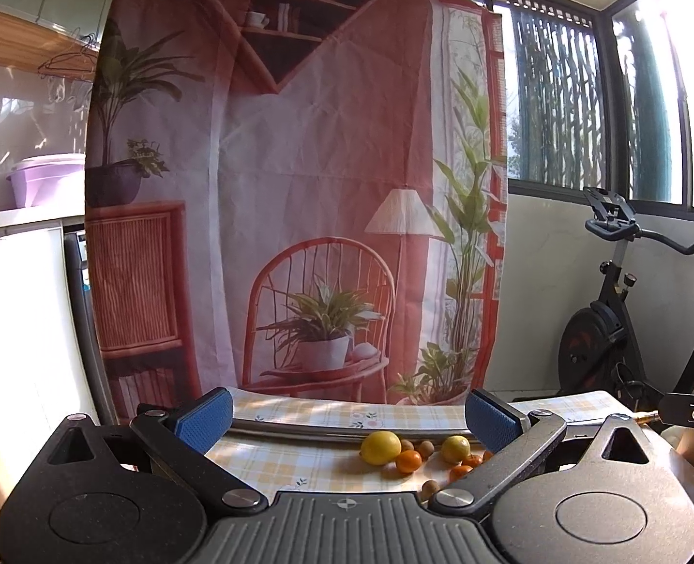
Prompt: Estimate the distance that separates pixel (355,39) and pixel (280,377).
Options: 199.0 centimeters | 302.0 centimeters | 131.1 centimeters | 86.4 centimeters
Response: 86.4 centimeters

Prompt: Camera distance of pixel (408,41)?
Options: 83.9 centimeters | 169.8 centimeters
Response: 83.9 centimeters

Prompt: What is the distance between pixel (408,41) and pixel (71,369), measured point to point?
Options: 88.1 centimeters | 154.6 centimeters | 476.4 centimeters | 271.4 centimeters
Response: 154.6 centimeters

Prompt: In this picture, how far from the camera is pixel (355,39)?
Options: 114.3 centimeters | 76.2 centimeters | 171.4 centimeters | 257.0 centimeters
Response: 76.2 centimeters

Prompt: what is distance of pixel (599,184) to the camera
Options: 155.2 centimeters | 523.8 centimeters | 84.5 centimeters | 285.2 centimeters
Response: 155.2 centimeters

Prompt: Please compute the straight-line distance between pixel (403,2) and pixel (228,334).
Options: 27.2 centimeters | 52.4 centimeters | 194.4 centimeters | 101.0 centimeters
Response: 101.0 centimeters

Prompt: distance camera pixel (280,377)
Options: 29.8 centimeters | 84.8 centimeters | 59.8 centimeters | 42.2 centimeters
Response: 84.8 centimeters

